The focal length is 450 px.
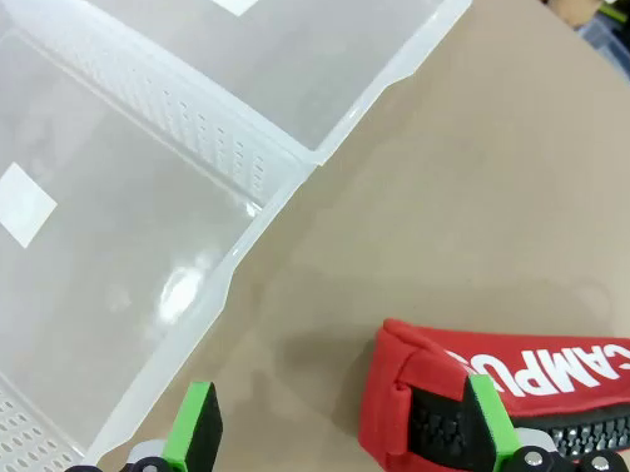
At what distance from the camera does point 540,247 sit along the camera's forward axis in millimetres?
286

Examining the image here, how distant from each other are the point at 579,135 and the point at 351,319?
230 mm

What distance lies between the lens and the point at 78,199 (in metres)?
0.256

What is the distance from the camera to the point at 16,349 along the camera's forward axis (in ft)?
0.766

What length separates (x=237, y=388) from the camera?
24.7cm

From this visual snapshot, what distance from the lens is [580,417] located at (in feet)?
0.540

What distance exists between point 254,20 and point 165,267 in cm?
17.8

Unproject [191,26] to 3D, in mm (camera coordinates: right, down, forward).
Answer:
(-87, -146, 287)

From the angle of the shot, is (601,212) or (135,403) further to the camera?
(601,212)

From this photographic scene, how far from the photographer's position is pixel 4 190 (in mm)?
251

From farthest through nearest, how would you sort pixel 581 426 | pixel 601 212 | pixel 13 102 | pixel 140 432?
pixel 601 212, pixel 13 102, pixel 140 432, pixel 581 426

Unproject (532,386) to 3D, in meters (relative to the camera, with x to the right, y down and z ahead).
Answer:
(0.118, 0.081, 0.218)

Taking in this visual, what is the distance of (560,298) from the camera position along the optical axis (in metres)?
0.280

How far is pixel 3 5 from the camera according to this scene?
0.250m

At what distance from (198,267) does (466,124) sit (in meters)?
0.200

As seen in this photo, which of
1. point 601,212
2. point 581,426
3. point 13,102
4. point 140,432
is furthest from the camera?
point 601,212

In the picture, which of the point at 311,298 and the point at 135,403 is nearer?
the point at 135,403

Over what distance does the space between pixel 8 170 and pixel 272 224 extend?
18.4cm

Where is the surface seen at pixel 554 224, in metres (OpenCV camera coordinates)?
(0.168, -0.010, 0.291)

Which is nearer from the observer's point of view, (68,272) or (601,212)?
(68,272)

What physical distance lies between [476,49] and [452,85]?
0.145ft

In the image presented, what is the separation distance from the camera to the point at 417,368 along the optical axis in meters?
0.190

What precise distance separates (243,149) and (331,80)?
100 millimetres
